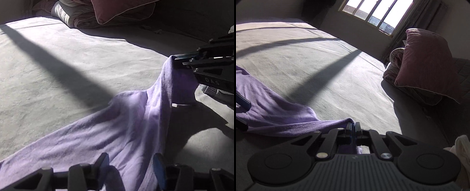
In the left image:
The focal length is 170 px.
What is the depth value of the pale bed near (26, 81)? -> 11.2 inches
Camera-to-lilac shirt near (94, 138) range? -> 7.4 inches
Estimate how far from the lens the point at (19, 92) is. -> 10.0 inches
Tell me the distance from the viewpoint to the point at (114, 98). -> 10.2 inches
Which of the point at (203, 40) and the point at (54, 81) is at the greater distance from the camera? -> the point at (203, 40)
